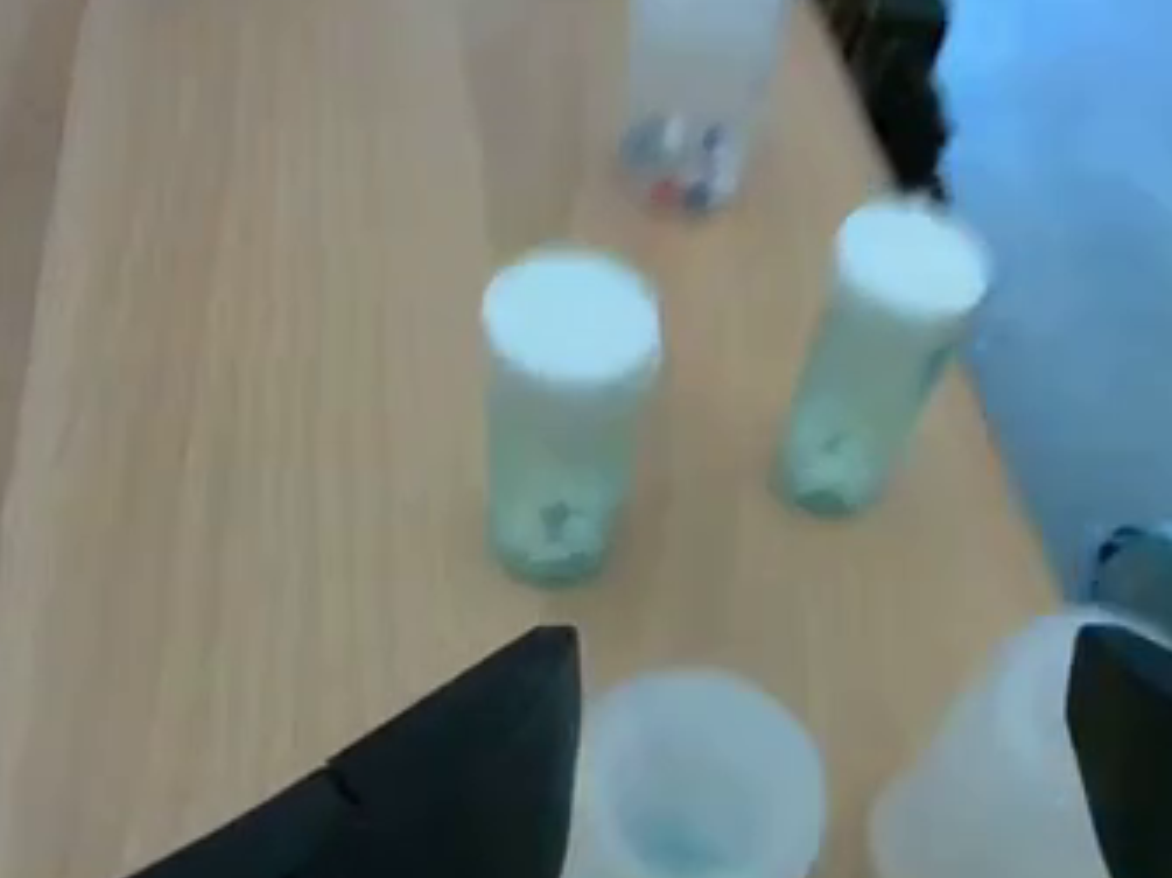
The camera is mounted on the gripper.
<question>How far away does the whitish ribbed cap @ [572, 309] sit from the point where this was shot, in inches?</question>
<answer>6.7 in</answer>
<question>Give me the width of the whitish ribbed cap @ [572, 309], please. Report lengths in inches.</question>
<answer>1.0 in</answer>
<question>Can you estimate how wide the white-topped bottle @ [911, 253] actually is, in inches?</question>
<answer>0.9 in</answer>
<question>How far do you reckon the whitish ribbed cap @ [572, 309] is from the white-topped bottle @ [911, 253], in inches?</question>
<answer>2.4 in</answer>
